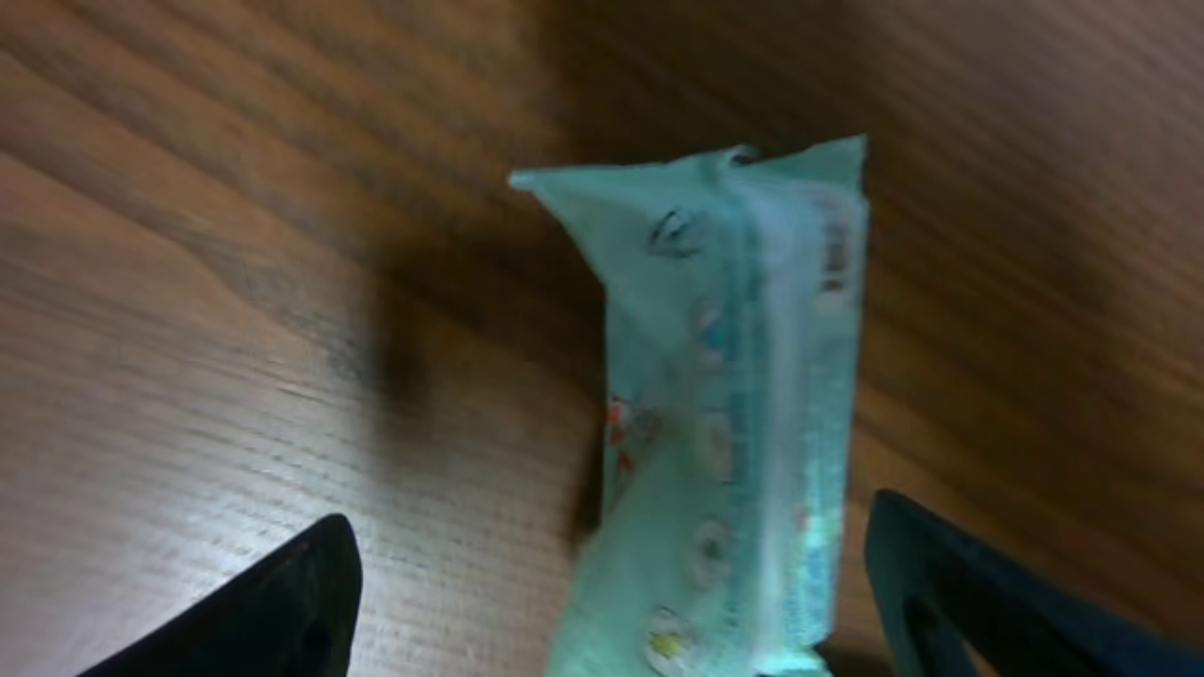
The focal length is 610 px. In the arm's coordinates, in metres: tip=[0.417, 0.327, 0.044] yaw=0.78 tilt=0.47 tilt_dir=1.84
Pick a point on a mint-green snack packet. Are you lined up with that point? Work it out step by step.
Mint-green snack packet: pixel (721, 236)
Where the gripper would land: (548, 483)
Offset right in the image ≈ 0.021 m
Offset up in the image ≈ 0.051 m
Image right, in the arm's axes = (cos(yaw), sin(yaw)) = (cos(0.78), sin(0.78)) = (0.711, 0.703)
Image up, in the arm's axes = (-sin(yaw), cos(yaw)) = (-0.703, 0.711)
Move = offset right × image right + offset up × image up = 0.021 × (0.711, 0.703) + 0.051 × (-0.703, 0.711) = (-0.021, 0.051) m
Goal = tip + move = (0.417, 0.327) + (-0.021, 0.051) = (0.396, 0.378) m
Distance to move = √((-0.021)² + 0.051²) = 0.055 m
Lined up (within 0.02 m)? 0.055 ≥ 0.02, so no
